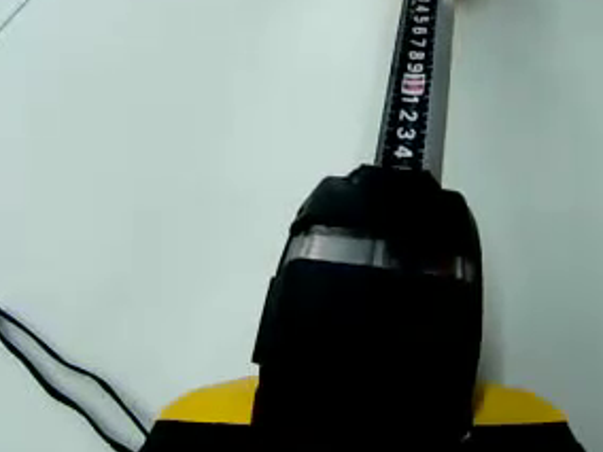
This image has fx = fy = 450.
<question>Find the real distance, not the image one, between pixel (x=351, y=249) and pixel (x=64, y=28). A rough figure will do.</question>
<answer>They're about 0.33 m apart.</answer>
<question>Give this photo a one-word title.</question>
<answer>Measuring</answer>
<question>Looking at this photo, what's the depth of the tape measure near (x=366, y=329)? A rough figure will do.</question>
<answer>The depth is 0.08 m.</answer>
<question>Pixel (x=64, y=28) is how far from the camera? A rough figure will do.</question>
<answer>It's 0.29 m away.</answer>
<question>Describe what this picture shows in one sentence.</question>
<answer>A dark tape measure with its numbered blade extended is at the gripper's black and yellow fingers above a pale surface, with a black cord at the lower left.</answer>
<question>Determine whether pixel (x=325, y=215) is located at a distance greater than 0.16 m from the camera. Write 1 for yes and 0 for no.</question>
<answer>0</answer>
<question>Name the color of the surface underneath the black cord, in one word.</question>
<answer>White</answer>
